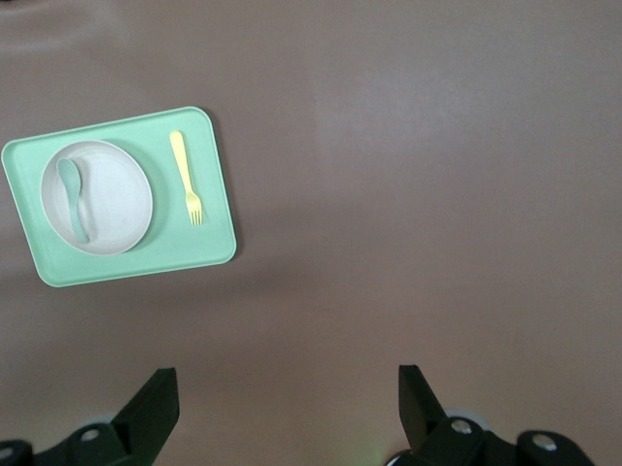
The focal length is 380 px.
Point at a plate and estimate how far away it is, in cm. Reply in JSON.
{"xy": [115, 204], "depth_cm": 65.2}
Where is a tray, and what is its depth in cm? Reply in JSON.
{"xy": [173, 245], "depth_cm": 66.1}
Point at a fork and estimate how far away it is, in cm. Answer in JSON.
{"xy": [192, 201], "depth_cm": 64.1}
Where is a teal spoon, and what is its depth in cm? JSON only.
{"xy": [68, 170], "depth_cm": 62.9}
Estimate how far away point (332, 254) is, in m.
0.644
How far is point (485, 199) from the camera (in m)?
0.606
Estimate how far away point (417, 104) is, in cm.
58.5
